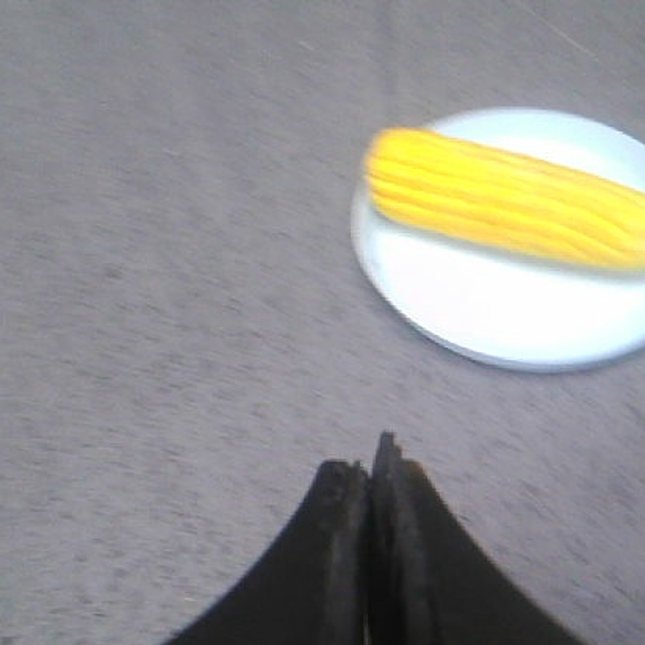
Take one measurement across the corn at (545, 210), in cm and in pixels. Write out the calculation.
Physical span ≈ 4.6 cm
Edge pixels: (534, 256), (557, 165)
Span in pixels = √((557 - 534)² + (256 - 165)²) = 94 px
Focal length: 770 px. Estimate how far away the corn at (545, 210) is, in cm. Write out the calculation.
Depth = focal length · physical span / span in pixels = 770 · 4.6 / 94 = 37.7 cm
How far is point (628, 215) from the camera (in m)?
0.372
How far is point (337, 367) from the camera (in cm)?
38.2
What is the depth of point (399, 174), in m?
0.400
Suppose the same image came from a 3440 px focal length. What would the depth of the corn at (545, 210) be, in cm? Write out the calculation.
Depth = focal length · physical span / span in pixels = 3440 · 4.6 / 94 = 168.3 cm
